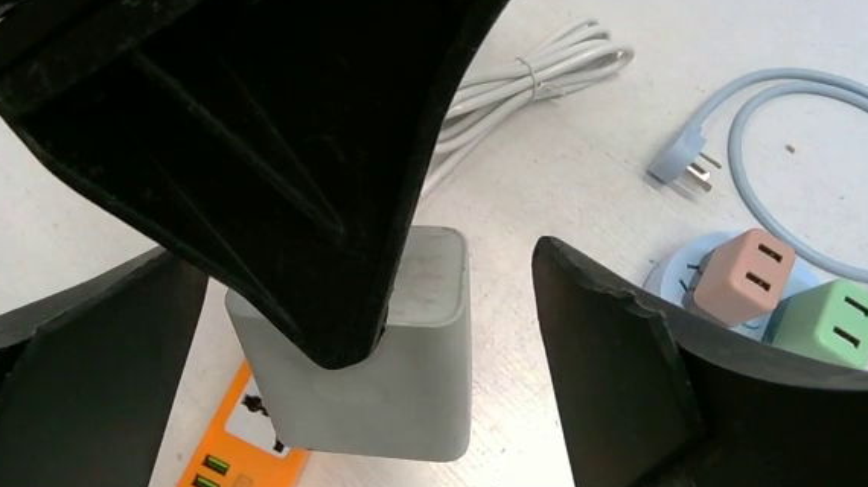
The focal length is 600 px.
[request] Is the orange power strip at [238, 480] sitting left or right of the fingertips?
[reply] left
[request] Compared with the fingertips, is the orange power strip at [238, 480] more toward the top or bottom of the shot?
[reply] bottom
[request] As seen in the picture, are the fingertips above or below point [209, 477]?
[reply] above
